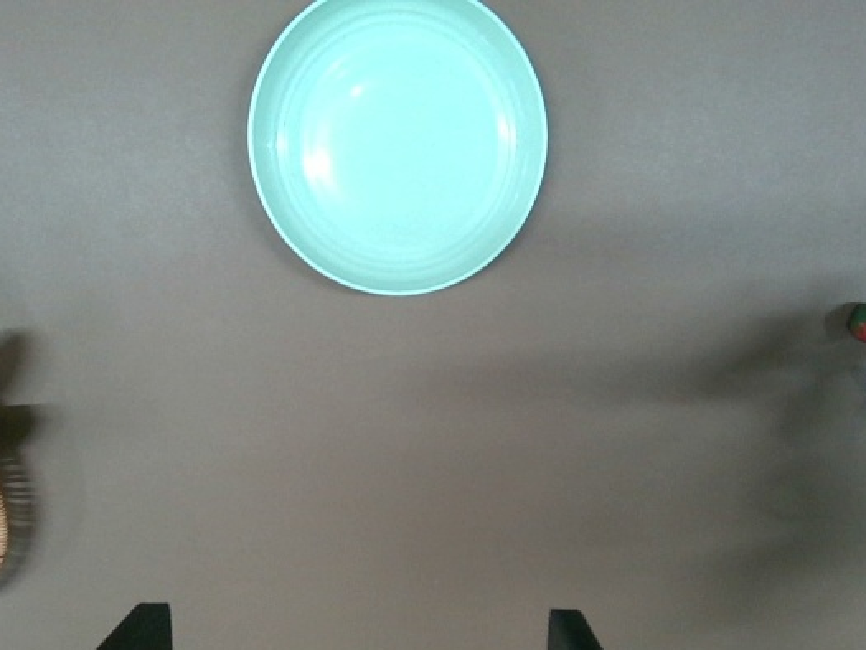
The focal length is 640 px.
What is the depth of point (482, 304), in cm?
48.3
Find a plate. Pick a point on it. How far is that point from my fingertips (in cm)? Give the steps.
Where the fingertips would meet: at (361, 644), depth ≈ 16.4 cm
Plate: at (398, 111), depth ≈ 43.6 cm
Forward = object depth − fingertip depth = 43.6 − 16.4 = 27.2 cm
Right of the fingertips ≈ 0.8 cm
Down from the fingertips ≈ -26.2 cm
Distance = √(forward² + right² + down²) = √(27.2² + 0.8² + (-26.2)²) = 37.8 cm
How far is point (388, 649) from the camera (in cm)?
56.8
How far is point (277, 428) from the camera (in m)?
0.50
